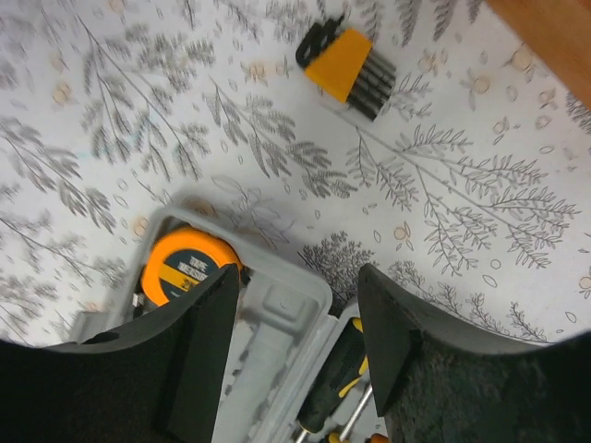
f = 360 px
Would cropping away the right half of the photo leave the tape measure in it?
yes
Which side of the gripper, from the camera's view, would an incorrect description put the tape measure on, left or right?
right
